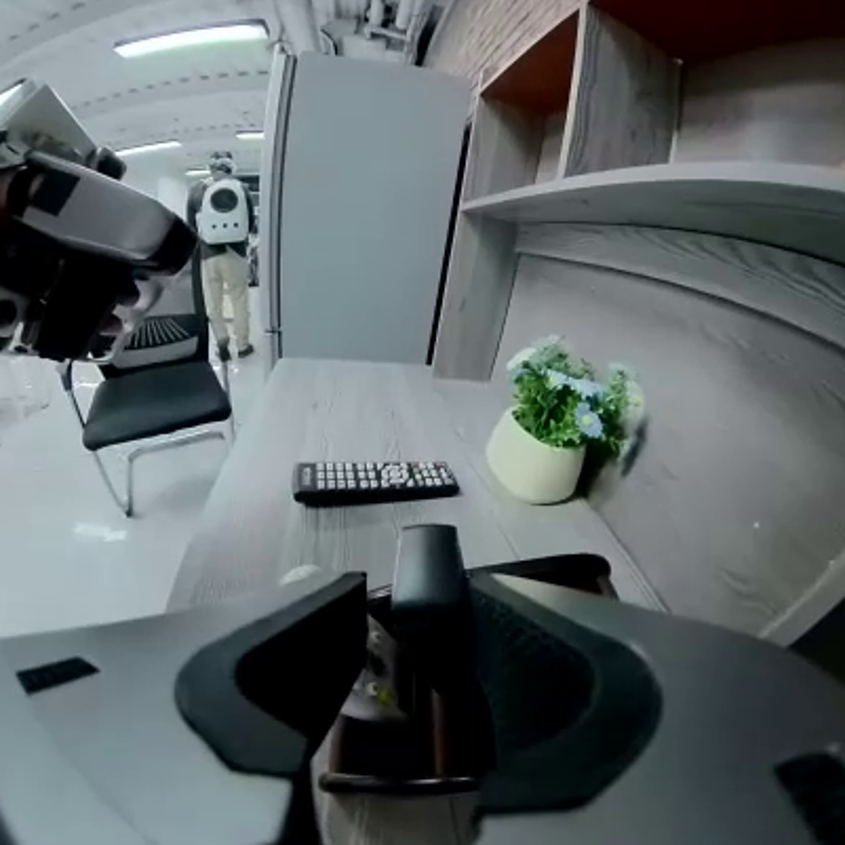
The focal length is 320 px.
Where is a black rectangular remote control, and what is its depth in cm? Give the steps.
Position in the image: (321, 483)
Edge pixels: (293, 483), (456, 483)
Size in the image = 456 - 293 = 163 px
Real size ≈ 17.7 cm
Distance = focal length * real size / size in the image = 320 * 17.7 / 163 = 34.7 cm
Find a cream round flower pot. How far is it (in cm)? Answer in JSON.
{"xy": [540, 473], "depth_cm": 35.0}
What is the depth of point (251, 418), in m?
0.446
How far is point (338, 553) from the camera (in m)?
0.277
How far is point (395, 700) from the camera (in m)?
0.131
